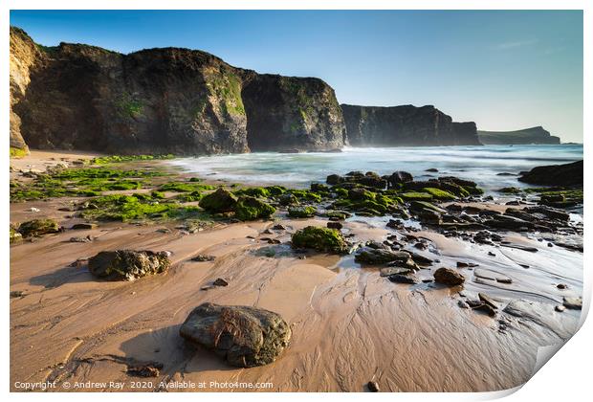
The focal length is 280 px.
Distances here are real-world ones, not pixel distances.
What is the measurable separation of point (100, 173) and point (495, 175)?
1118 inches

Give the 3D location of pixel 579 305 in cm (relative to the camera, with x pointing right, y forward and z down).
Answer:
(401, 399, 149)

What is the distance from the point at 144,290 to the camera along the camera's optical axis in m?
4.04

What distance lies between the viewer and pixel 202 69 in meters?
45.8

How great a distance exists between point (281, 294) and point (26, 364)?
2.76 m

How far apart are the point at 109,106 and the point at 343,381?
4746cm

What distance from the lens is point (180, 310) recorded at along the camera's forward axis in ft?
11.7

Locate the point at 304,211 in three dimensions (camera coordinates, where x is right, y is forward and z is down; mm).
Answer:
(268, 9289, 331)

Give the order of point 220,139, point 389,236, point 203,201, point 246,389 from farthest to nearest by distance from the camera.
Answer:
point 220,139, point 203,201, point 389,236, point 246,389

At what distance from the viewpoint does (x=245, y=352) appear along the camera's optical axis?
2588 millimetres

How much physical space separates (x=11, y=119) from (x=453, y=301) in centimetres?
3760

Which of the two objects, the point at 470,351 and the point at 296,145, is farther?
the point at 296,145

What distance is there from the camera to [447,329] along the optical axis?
3.41 m

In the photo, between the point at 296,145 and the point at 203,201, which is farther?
the point at 296,145

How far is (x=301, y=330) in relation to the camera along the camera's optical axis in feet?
10.9

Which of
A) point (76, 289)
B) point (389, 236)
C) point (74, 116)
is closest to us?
point (76, 289)

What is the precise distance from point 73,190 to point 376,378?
45.4 feet

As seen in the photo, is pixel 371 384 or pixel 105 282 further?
pixel 105 282

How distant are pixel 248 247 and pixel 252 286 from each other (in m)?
1.81

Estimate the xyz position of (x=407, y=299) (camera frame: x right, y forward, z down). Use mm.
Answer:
(1621, 4098, 1426)

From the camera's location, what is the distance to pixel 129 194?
12.1 meters

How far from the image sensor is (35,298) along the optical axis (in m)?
3.66

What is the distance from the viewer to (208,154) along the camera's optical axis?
1909 inches
